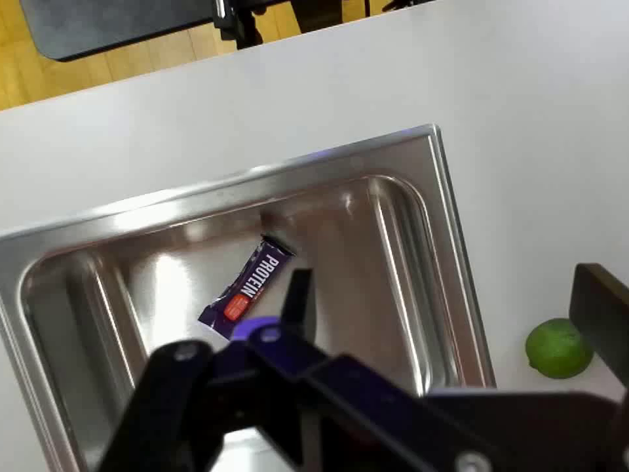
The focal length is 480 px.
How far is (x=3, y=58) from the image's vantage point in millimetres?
1542

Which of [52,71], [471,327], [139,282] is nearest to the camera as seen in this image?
[471,327]

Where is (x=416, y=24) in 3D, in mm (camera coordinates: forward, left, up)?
(531, -114, 236)

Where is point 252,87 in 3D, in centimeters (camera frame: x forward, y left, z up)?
(55.8, 7.0, 17.0)

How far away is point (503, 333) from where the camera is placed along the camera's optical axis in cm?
55.7

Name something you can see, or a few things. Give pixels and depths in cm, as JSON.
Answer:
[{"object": "sink", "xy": [211, 198], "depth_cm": 46.9}, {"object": "lime", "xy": [552, 351], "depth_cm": 53.0}]

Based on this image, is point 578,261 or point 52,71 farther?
point 52,71

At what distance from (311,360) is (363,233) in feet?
1.608

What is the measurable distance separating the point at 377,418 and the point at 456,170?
0.497 meters

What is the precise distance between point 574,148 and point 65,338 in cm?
59.7

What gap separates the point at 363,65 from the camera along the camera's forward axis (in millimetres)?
541

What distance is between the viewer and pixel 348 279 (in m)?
0.599

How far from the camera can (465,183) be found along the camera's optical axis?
1.783ft

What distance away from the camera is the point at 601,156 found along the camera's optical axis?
522mm

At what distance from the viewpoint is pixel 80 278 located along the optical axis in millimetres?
573

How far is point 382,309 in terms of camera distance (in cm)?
60.0

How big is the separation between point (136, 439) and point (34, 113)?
0.600 metres

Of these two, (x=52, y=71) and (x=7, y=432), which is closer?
(x=7, y=432)
